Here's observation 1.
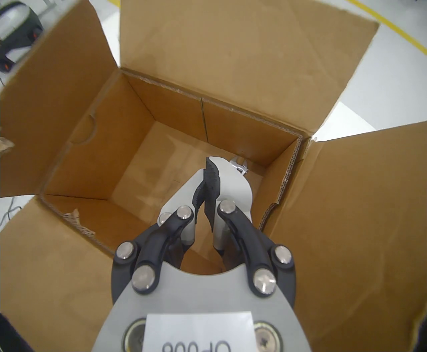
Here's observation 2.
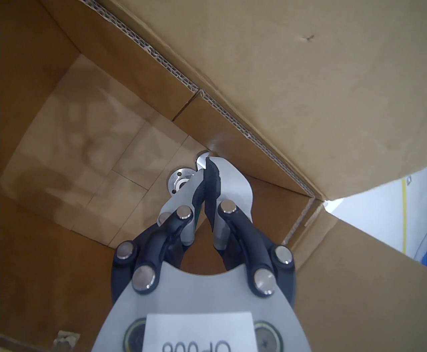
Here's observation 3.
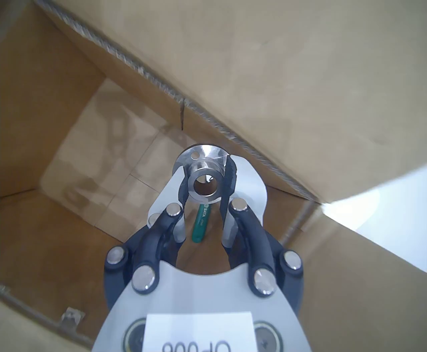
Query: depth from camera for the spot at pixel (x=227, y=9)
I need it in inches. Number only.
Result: 3.1
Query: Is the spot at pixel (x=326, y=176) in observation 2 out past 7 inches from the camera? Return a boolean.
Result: False
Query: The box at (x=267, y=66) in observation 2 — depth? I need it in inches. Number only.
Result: 3.3
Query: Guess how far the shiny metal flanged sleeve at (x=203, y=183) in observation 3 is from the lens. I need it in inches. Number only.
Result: 5.4
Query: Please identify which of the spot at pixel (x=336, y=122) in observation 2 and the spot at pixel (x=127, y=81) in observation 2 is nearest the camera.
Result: spot at pixel (x=336, y=122) in observation 2
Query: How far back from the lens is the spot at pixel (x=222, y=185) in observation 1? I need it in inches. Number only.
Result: 3.9
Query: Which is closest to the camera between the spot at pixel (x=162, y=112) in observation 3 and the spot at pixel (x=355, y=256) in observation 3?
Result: spot at pixel (x=355, y=256) in observation 3
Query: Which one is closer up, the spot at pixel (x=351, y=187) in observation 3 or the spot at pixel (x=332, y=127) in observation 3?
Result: spot at pixel (x=332, y=127) in observation 3
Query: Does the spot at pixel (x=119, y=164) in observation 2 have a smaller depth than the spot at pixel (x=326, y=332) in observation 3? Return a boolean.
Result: False
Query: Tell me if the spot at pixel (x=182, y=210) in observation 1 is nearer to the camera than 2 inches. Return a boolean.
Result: False
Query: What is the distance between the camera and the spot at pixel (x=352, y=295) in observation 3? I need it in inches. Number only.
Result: 3.5
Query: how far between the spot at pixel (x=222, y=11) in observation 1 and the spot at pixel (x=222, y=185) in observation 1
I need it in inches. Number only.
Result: 7.6
